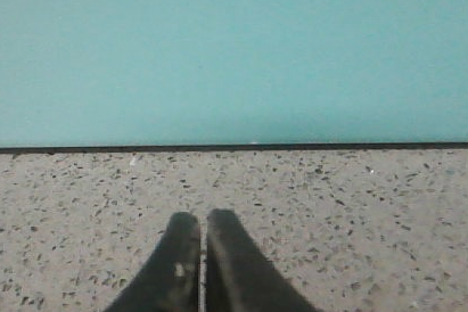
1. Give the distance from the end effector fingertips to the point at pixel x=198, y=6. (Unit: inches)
About 3.7 inches
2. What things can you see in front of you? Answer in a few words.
Speckled surface, light-blue panel, dark gripper fingers
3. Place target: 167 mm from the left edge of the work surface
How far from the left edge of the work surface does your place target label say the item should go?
The label says it should go 167 mm from the left edge.
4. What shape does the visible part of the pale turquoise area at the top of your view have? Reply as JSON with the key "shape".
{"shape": "rectangle"}
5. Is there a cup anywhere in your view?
No, there is no cup in view.
